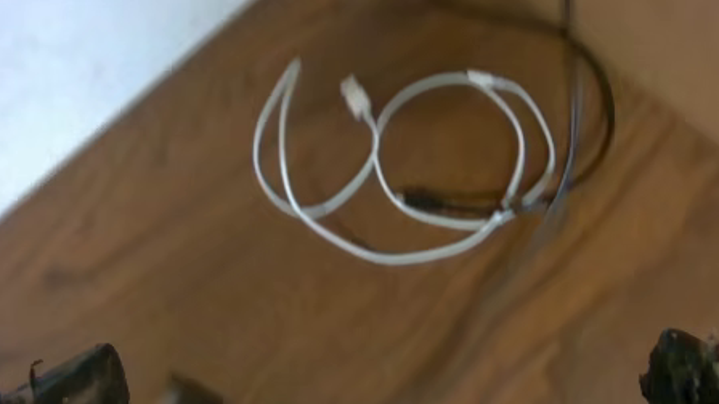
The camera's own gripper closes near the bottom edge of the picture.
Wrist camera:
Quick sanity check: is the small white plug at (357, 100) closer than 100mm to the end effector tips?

No.

